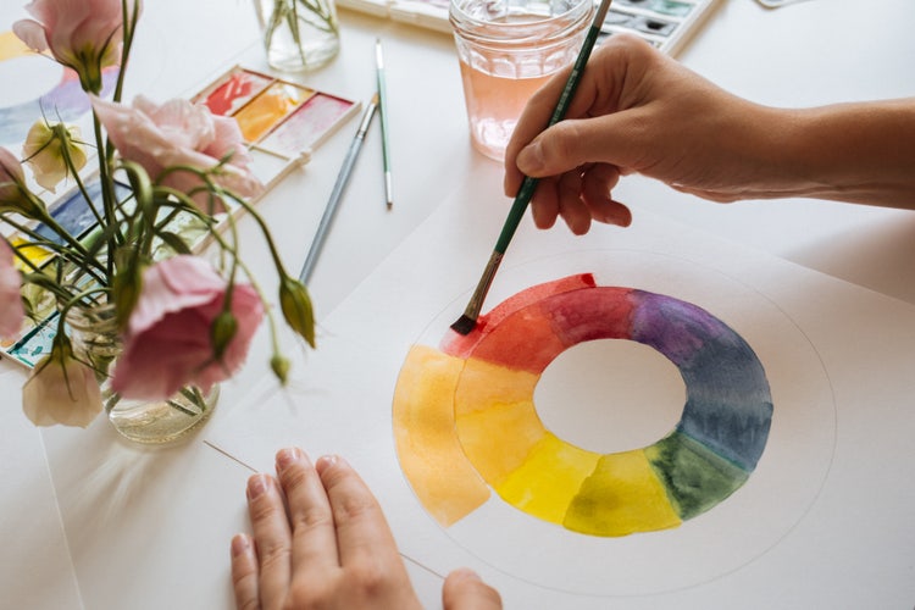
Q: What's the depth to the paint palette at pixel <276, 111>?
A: approx. 76.7 cm
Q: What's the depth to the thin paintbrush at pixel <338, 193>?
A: approx. 70.9 cm
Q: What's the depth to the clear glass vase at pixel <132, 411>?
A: approx. 60.1 cm
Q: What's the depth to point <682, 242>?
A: approx. 66.2 cm
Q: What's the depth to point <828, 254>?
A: approx. 64.6 cm
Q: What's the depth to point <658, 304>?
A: approx. 63.1 cm
